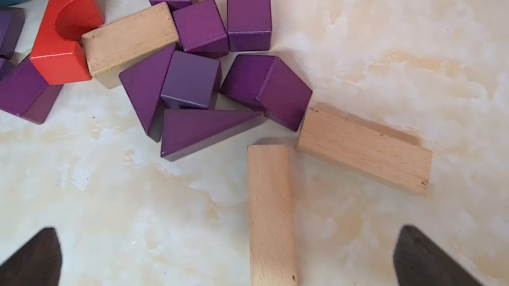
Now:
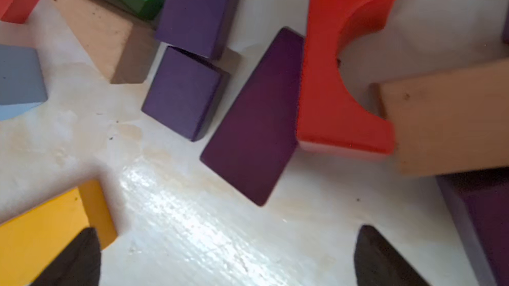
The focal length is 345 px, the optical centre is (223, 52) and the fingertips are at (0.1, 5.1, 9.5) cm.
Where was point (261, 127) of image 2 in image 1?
[26, 79]
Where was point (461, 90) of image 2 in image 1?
[116, 28]
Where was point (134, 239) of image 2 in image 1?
out of view
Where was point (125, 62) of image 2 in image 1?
out of view
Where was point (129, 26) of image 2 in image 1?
out of view
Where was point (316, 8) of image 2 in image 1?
[49, 6]
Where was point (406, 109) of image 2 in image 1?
[93, 42]
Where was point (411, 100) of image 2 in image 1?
[95, 38]
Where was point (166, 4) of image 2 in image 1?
out of view
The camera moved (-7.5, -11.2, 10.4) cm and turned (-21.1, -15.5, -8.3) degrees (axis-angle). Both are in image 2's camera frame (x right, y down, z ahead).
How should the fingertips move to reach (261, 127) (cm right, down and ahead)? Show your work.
Same point in image 1: (26, 79)
Lens distortion: small
Corrected for the turn = (26, 79) rotated by (21.1, 15.5, 8.3) degrees = (137, -68)
Parallax in y = -68 - 127 = -195 px
Pixels from centre = -68 - 52 = -120 px
Depth = (focal length * move down - pixels from centre * move ahead) / parallax = (345 * (-11.2) - (-120) * 10.4) / (-195) = (-3864 - (-1248)) / (-195) = -2616 / (-195) = 13.4 cm
Right of the camera: about 1.5 cm
Down from the camera: about 2.7 cm
From the fingertips = (right, down, depth) - fingertips = (1.5, 2.7, 13.4) - (0.1, 5.1, 9.5) = (1.4, -2.4, 3.9) cm
If I closed now, would that point be between the fingertips? no
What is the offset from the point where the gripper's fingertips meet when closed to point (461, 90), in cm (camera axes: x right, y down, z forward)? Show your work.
Same point in image 1: (116, 28)
Lens distortion: small
Corrected for the turn = (116, 28) rotated by (21.1, 15.5, 8.3) degrees = (222, -115)
Parallax in x = 222 - 461 = -239 px
Pixels from centre = 222 - 223 = -1 px
Depth = (focal length * move right - pixels from centre * move ahead) / parallax = (345 * (-7.5) - (-1) * 10.4) / (-239) = (-2587.5 - (-10.4)) / (-239) = -2577.1 / (-239) = 10.8 cm
Right of the camera = (x - centre x) * depth / focal length = (461 - 223) * 10.8 / 345 = 7.5 cm
Down from the camera = (y - centre y) * depth / focal length = (90 - 52) * 10.8 / 345 = 1.2 cm
From the fingertips = (right, down, depth) - fingertips = (7.5, 1.2, 10.8) - (0.1, 5.1, 9.5) = (7.4, -3.9, 1.3) cm
If I closed now, would that point be between the fingertips? no
